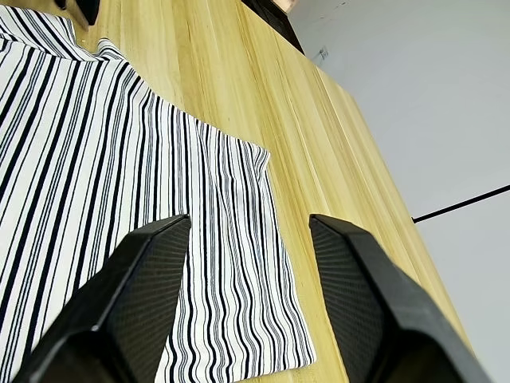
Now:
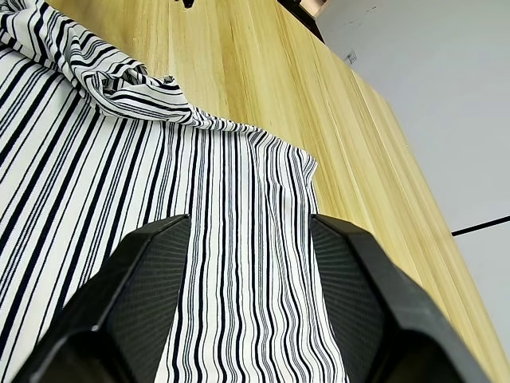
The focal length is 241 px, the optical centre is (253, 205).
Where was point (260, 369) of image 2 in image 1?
[210, 347]
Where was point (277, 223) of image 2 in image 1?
[230, 213]
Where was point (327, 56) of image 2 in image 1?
[290, 53]
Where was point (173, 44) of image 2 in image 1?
[125, 44]
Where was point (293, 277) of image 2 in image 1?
[247, 263]
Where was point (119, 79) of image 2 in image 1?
moved
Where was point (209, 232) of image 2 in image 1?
hidden
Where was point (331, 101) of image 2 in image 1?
[293, 98]
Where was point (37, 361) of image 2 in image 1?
on the gripper
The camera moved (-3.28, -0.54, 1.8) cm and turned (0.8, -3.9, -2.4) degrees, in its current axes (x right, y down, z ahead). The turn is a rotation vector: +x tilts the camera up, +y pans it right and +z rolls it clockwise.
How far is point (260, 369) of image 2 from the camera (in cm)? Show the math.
In image 1: (210, 347)
Lens distortion: small
With the camera's turn undone = (210, 347) rotated by (-0.8, 3.9, 2.4) degrees = (221, 348)
Disparity in x = 221 - 260 = -39 px
Pixels from centre = 221 - 253 = -32 px
Depth = (focal length × move right - pixels from centre × move ahead) / disparity = (241 × (-3.28) - (-32) × 1.8) / (-39) = (-790.48 - (-57.6)) / (-39) = -732.88 / (-39) = 18.8 cm
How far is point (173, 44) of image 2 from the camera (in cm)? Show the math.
In image 1: (125, 44)
Lens distortion: small
With the camera's turn undone = (125, 44) rotated by (-0.8, 3.9, 2.4) degrees = (153, 49)
Disparity in x = 153 - 173 = -20 px
Pixels from centre = 153 - 253 = -100 px
Depth = (focal length × move right - pixels from centre × move ahead) / disparity = (241 × (-3.28) - (-100) × 1.8) / (-20) = (-790.48 - (-180)) / (-20) = -610.48 / (-20) = 30.5 cm
